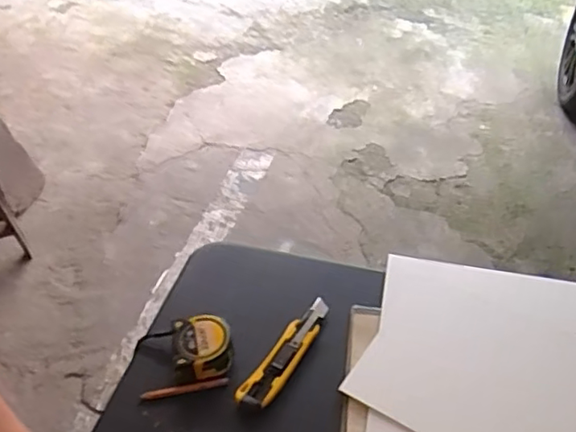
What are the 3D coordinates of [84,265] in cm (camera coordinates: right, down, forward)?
(-60.3, 14.8, 180.2)

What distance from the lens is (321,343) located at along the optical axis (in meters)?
0.69

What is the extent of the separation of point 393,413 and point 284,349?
0.14 metres

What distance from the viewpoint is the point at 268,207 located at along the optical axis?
6.736ft

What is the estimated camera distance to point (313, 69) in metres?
2.79

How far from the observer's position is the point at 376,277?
2.524ft

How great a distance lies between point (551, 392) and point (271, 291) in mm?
357

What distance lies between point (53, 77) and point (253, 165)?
1120 mm

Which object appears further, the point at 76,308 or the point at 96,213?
the point at 96,213

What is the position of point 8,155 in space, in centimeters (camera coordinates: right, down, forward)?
(-90.5, -19.5, 197.8)

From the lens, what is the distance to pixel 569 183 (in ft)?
7.12

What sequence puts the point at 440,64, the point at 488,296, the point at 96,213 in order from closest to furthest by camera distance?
the point at 488,296 → the point at 96,213 → the point at 440,64

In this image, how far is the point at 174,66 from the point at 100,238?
1.17 m

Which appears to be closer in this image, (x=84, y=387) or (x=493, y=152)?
(x=84, y=387)

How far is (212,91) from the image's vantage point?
103.47 inches

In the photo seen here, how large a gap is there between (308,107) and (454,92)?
0.69 meters

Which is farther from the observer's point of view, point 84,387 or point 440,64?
point 440,64

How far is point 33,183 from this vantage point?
2.00 m

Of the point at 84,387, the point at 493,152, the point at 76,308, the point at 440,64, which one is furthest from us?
the point at 440,64

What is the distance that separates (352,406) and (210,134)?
181.3 cm

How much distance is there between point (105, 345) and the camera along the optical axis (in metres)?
1.58

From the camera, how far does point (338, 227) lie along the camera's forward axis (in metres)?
1.98

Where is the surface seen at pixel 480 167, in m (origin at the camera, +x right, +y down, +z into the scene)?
(0.724, -0.181, 2.244)
